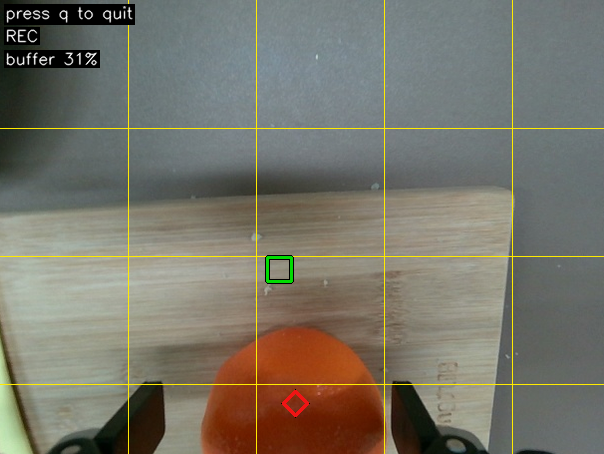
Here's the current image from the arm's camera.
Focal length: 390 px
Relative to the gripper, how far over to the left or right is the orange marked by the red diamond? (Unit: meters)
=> 0.008 right
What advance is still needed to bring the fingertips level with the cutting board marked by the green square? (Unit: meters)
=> 0.012
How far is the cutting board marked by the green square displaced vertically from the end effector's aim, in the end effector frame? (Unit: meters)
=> 0.050 up
